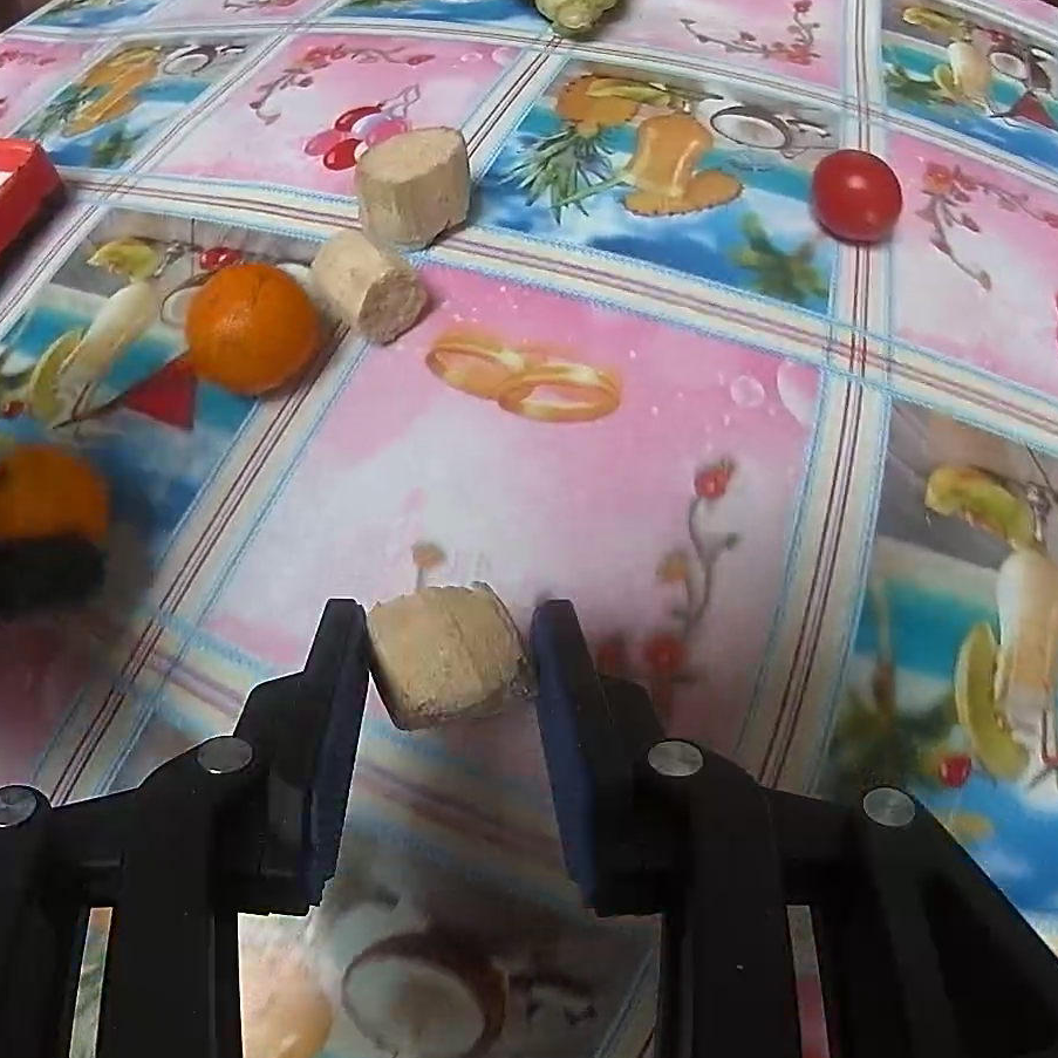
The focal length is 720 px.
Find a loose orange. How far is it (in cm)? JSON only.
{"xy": [254, 328], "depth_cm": 17.5}
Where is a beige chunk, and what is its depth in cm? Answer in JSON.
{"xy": [448, 666], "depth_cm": 9.9}
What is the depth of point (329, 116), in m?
0.274
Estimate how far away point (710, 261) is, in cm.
20.3
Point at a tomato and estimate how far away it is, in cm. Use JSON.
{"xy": [858, 193], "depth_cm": 18.7}
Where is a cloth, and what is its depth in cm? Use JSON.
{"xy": [682, 449], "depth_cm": 17.0}
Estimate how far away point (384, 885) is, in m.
0.124
